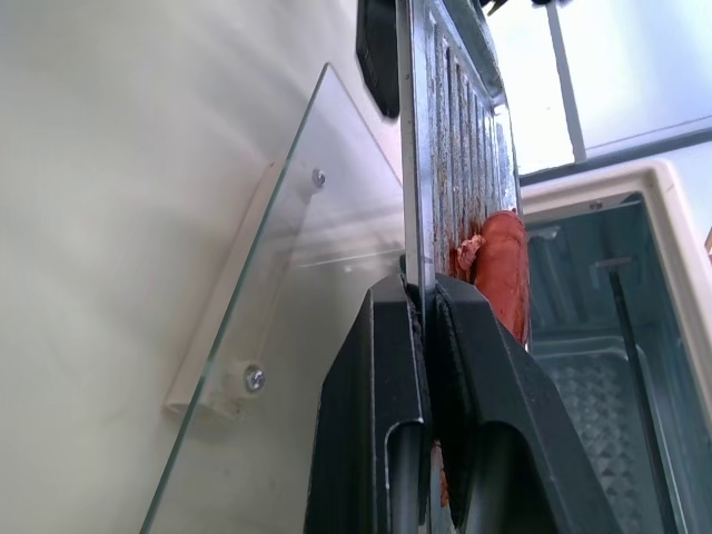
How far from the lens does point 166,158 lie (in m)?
0.193

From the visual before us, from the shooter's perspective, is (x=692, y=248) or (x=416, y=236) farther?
(x=692, y=248)

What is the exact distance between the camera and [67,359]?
0.139 metres

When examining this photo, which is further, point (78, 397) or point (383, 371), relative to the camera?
point (78, 397)

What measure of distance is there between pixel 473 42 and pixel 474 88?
2.0 cm

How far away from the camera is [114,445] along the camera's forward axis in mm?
146

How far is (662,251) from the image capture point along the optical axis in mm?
217

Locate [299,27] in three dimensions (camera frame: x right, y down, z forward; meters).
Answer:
(-0.038, -0.178, 0.324)

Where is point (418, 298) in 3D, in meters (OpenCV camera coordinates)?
(0.012, 0.005, 0.077)

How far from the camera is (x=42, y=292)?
5.40 inches

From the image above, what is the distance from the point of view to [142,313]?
166 millimetres

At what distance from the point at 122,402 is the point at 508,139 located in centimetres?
21.8

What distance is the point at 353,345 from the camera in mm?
69

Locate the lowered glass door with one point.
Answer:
(277, 300)

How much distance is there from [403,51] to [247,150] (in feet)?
0.568

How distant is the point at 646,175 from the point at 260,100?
0.734ft

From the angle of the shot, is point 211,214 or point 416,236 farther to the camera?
point 211,214

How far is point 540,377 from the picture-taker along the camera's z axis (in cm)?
6.5
